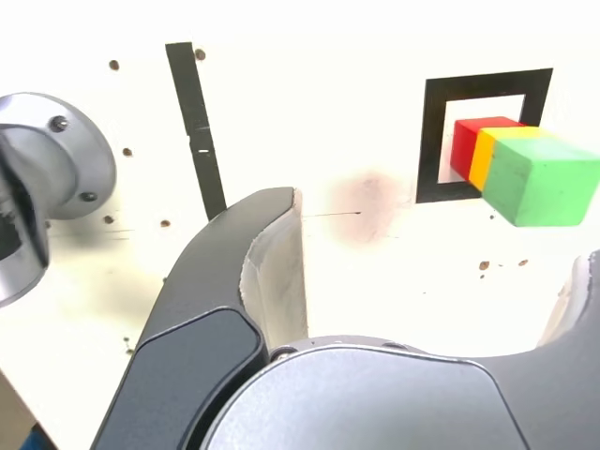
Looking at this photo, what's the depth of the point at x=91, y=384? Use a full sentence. The distance from the camera to the point at x=91, y=384 is 44.2 cm.
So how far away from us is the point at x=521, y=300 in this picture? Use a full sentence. The point at x=521, y=300 lies at roughly 39.3 cm from the camera.
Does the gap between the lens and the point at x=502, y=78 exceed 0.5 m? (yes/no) no
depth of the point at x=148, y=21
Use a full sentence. The depth of the point at x=148, y=21 is 25.4 cm.
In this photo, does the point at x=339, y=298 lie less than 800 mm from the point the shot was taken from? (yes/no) yes
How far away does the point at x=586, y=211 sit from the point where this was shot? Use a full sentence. The point at x=586, y=211 has a depth from the camera of 20.9 cm.
